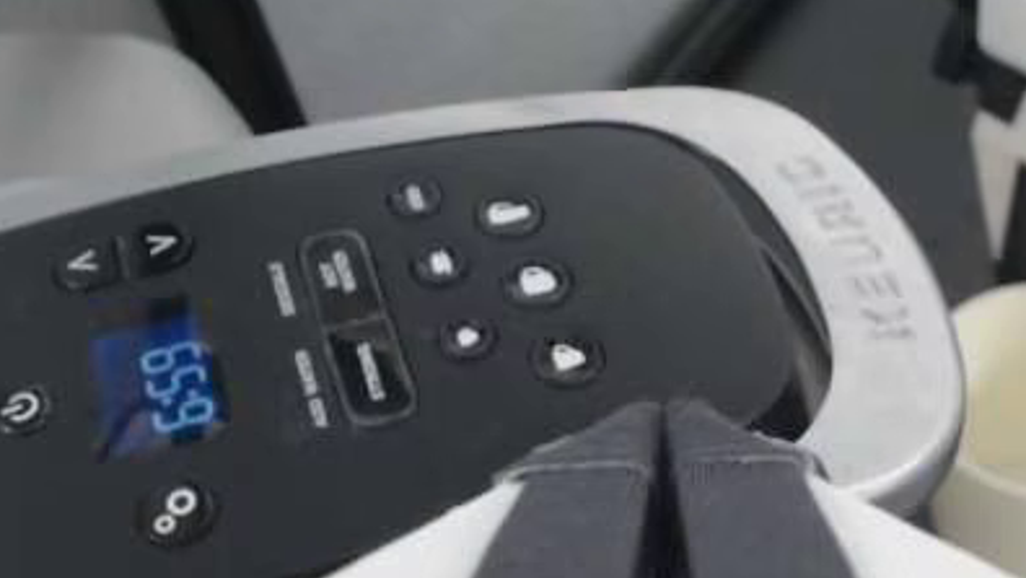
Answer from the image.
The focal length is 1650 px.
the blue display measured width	1.7 cm.
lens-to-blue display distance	24.4 cm.
